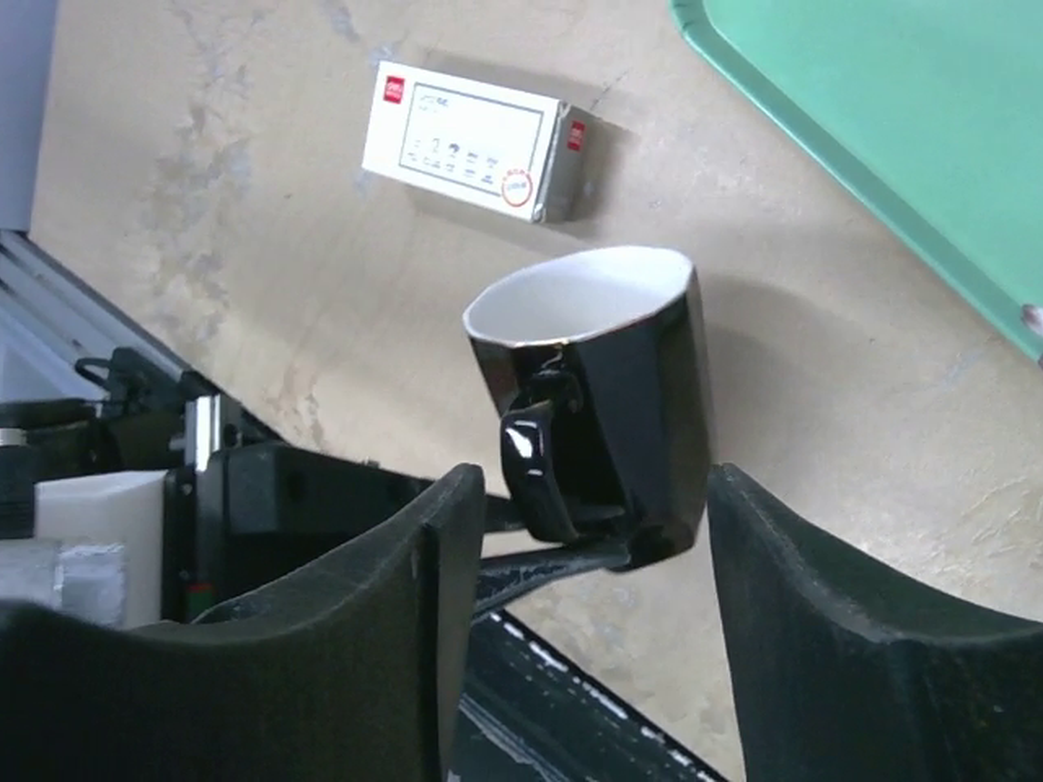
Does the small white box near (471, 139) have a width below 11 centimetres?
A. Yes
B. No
A
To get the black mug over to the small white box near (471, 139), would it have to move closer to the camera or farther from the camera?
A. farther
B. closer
A
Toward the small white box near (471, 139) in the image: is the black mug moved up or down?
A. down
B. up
B
